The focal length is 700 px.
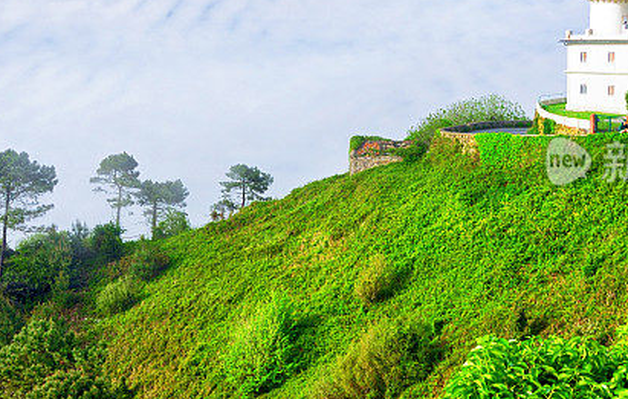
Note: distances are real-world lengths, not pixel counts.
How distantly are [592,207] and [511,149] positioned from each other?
443 cm

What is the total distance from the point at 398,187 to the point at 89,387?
15.5 metres

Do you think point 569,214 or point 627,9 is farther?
point 627,9

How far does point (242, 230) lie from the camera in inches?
1215

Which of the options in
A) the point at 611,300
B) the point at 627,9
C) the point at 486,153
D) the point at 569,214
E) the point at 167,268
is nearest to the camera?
the point at 611,300

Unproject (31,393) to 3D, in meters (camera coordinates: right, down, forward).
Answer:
(-6.07, 4.16, 14.85)

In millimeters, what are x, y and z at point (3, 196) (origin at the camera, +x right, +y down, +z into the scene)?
(-15490, -140, 33973)

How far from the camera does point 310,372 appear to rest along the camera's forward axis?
60.5ft

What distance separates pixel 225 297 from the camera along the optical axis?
2445cm

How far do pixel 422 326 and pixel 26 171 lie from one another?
2435 cm

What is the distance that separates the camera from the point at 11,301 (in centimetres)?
3039

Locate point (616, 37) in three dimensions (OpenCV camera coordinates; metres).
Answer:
(15.19, -8.18, 35.65)

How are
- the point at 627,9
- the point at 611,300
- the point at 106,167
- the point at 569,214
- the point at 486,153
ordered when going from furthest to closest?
the point at 106,167 → the point at 627,9 → the point at 486,153 → the point at 569,214 → the point at 611,300

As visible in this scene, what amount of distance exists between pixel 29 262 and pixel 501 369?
3079 centimetres

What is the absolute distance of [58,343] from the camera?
56.0 ft

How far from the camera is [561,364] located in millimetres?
5512

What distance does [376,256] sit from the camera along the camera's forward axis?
72.7ft

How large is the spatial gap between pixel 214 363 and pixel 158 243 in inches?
539

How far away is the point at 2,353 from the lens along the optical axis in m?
17.1

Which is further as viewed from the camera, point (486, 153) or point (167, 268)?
point (167, 268)

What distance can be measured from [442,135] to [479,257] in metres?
9.05

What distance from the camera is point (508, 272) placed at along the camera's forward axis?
19277 millimetres

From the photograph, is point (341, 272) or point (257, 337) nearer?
point (257, 337)
